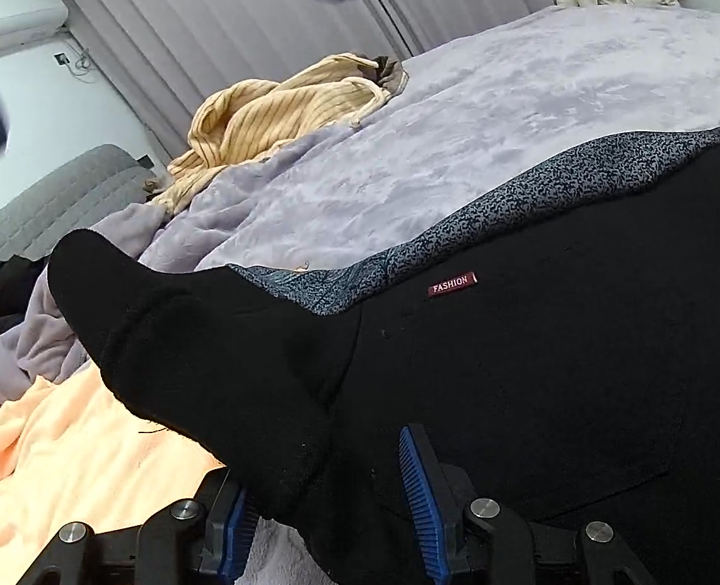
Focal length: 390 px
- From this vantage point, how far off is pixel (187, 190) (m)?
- 0.635 meters
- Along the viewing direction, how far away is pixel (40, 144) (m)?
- 1.326 meters
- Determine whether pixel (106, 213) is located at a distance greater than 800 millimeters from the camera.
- yep
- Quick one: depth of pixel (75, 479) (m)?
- 0.206 meters
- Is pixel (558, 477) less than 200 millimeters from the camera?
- yep
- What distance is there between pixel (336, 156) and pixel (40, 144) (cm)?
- 182.6 centimeters
